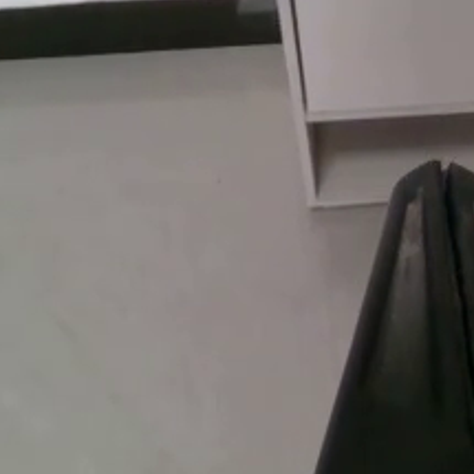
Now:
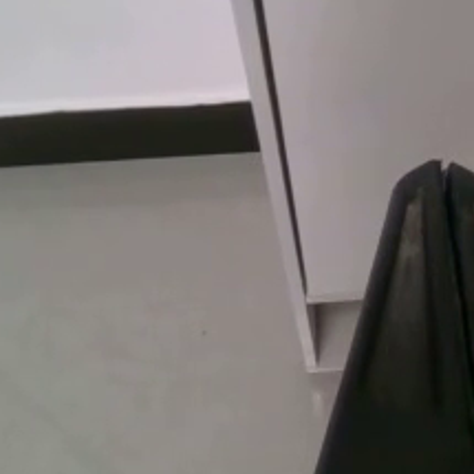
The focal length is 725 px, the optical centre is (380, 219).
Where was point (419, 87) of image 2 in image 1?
out of view
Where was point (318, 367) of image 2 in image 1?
[319, 200]
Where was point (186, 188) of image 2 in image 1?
[203, 72]
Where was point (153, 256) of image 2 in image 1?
[176, 125]
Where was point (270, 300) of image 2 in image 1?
[278, 158]
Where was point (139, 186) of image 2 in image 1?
[162, 71]
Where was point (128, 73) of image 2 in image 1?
out of view
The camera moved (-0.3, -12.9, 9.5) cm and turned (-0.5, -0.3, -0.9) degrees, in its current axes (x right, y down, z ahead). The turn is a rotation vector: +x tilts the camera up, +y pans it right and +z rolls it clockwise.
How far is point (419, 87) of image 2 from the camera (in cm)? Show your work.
Match in image 1: out of view, so can't triangulate
Depth ≈ 30.9 cm
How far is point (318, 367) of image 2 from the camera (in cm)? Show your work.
Match in image 1: (319, 200)
Lens distortion: small
Without the rotation = (319, 200) rotated by (0.5, 0.3, 0.9) degrees = (323, 193)
Disparity in y = 193 - 367 = -174 px
Pixels from centre = 193 - 219 = -26 px
Depth = (focal length * move down - pixels from centre * move ahead) / disparity = (725 * (-12.9) - (-26) * 9.5) / (-174) = (-9352.5 - (-247)) / (-174) = -9105.5 / (-174) = 52.3 cm
